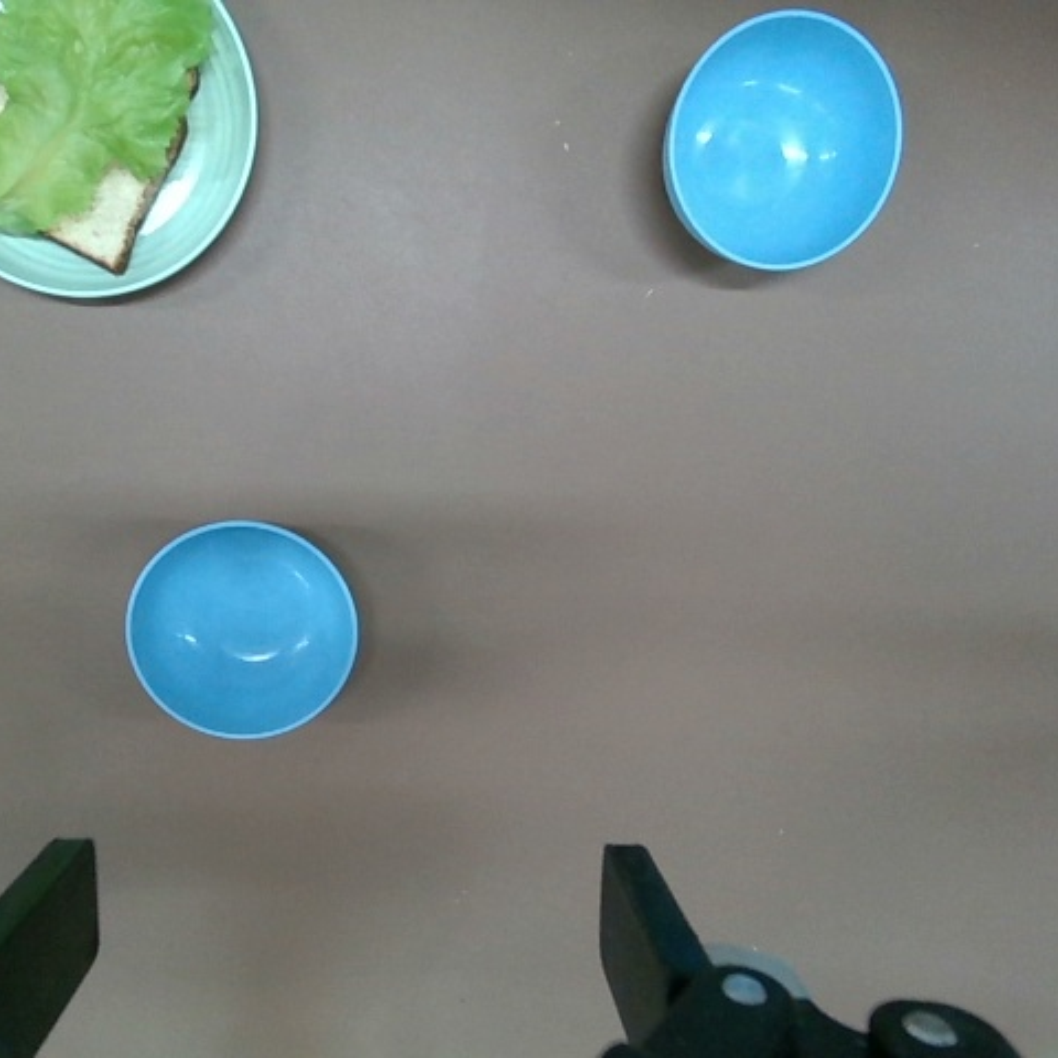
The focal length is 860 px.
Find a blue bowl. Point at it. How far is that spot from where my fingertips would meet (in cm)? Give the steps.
Where the fingertips would meet: pixel (354, 861), depth ≈ 16.4 cm
Blue bowl: pixel (785, 120), depth ≈ 50.2 cm
Forward = object depth - fingertip depth = 50.2 - 16.4 = 33.8 cm
Right of the fingertips ≈ 23.4 cm
Down from the fingertips ≈ -31.0 cm
Straight-line distance = √(forward² + right² + down²) = √(33.8² + 23.4² + (-31.0)²) = 51.5 cm
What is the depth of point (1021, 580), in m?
0.591
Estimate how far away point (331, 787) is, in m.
0.583
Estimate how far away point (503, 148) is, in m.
0.499
